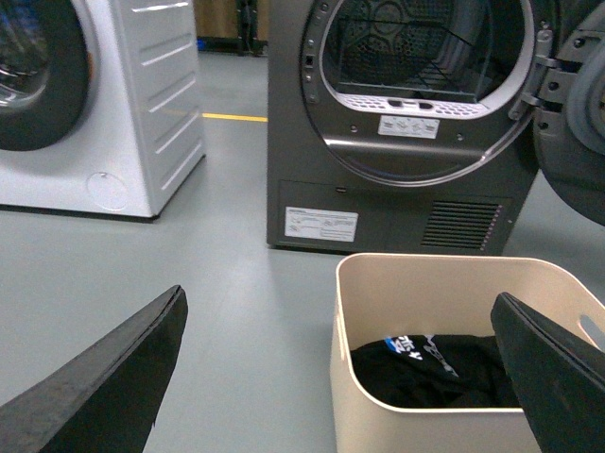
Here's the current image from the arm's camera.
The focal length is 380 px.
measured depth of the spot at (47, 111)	85 cm.
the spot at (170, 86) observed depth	108 cm.
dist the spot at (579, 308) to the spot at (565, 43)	48 cm.
